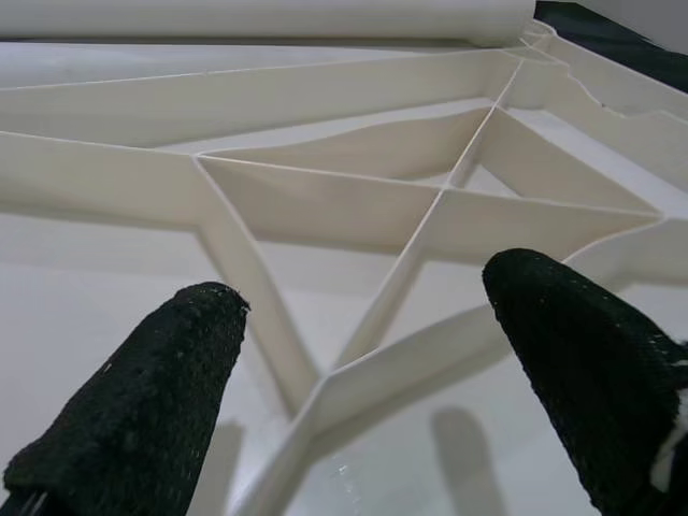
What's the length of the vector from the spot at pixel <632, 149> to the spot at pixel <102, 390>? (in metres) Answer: roughly 0.361 metres
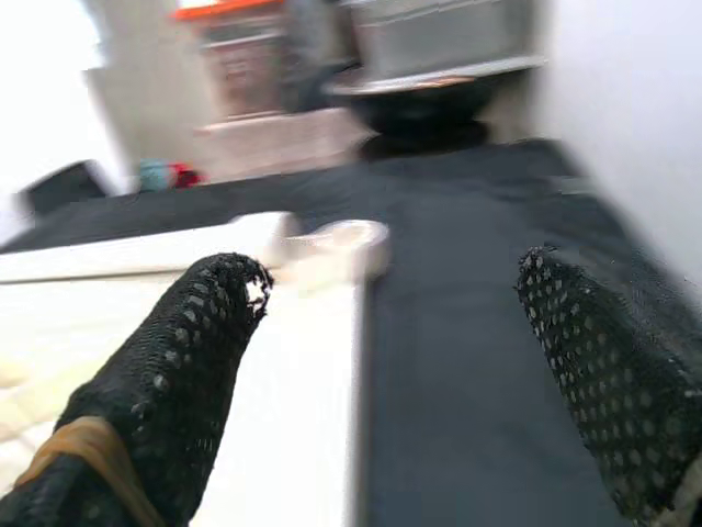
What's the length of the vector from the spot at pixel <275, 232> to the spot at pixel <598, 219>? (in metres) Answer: roughly 0.288 metres
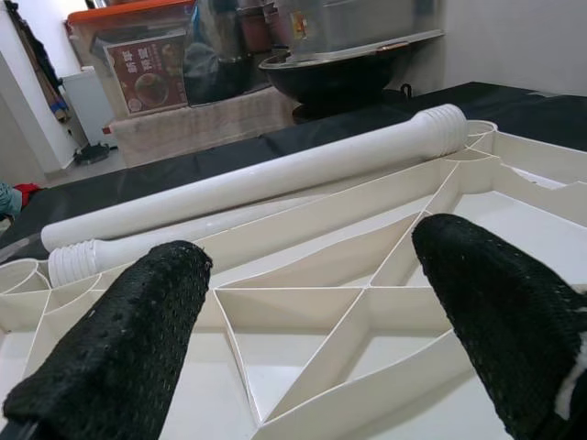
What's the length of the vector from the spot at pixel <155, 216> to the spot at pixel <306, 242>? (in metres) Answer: roughly 0.139 metres
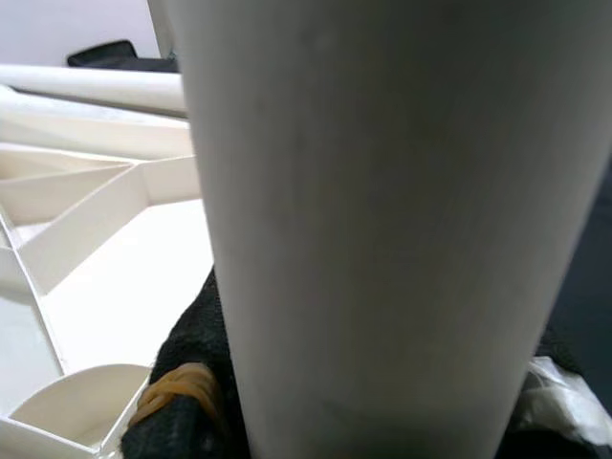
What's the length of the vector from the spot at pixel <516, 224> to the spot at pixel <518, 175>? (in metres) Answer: roughly 0.006 metres
